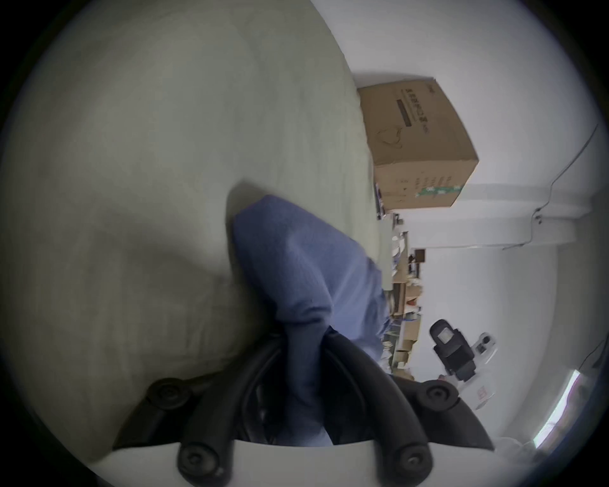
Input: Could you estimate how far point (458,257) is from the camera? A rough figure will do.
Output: 216 centimetres.
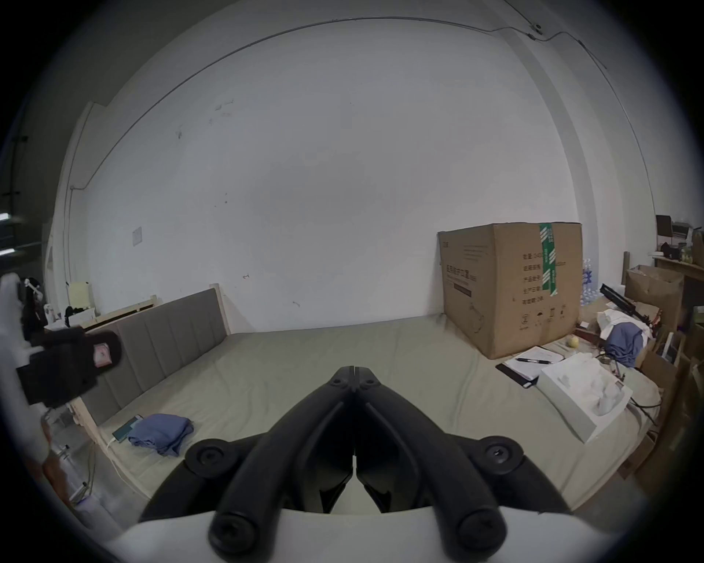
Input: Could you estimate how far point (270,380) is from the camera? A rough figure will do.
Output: 73 centimetres.
